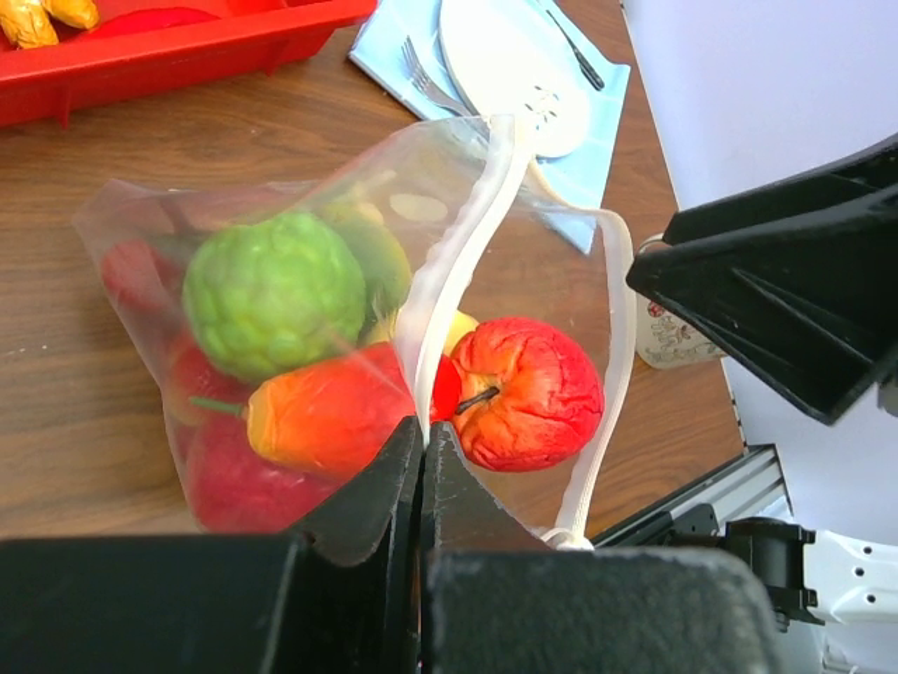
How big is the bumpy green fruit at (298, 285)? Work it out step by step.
Actual span: about 7.2 cm
Edges: (189, 324), (357, 264)
Span in pixels = sqrt((357 - 189)^2 + (324 - 264)^2) = 178 px
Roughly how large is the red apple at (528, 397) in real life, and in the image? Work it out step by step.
Actual span: about 6.0 cm
Edges: (527, 319), (530, 469)
Span in pixels = sqrt((530 - 527)^2 + (469 - 319)^2) = 150 px
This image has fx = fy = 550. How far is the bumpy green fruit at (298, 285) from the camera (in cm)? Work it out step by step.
Distance = focal length * actual span / span in pixels = 550 * 7.2 / 178 = 22.2 cm
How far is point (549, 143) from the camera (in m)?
0.584
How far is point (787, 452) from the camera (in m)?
0.743
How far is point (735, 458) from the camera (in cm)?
70.6
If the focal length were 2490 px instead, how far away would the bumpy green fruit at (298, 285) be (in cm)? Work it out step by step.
Distance = focal length * actual span / span in pixels = 2490 * 7.2 / 178 = 100.7 cm
